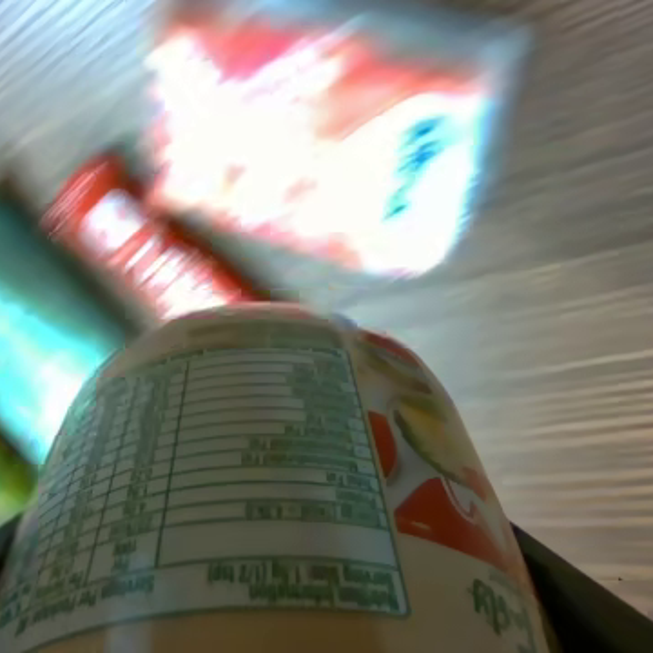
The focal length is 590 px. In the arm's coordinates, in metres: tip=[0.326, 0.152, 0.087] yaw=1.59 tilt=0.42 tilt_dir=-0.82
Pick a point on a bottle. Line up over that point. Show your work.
Bottle: at (256, 476)
Where the gripper would land: (369, 251)
Error right in the picture ≈ 0.004 m
Error up in the picture ≈ 0.035 m, ignoring height (the point only appears below the landing spot because of the viewpoint)
Picture right, in the arm's axes = (cos(yaw), sin(yaw)) = (cos(1.59), sin(1.59)) = (-0.019, 1.000)
Picture up, in the arm's axes = (-sin(yaw), cos(yaw)) = (-1.000, -0.019)
Move = error right * picture right + error up * picture up = 0.004 * (-0.019, 1.000) + 0.035 * (-1.000, -0.019) = (-0.035, 0.003) m
Goal = tip + move = (0.326, 0.152) + (-0.035, 0.003) = (0.291, 0.155) m
Length of the move = sqrt((-0.035)^2 + 0.003^2) = 0.035 m
Lined up already (within 0.02 m)? 0.035 >= 0.02, so no
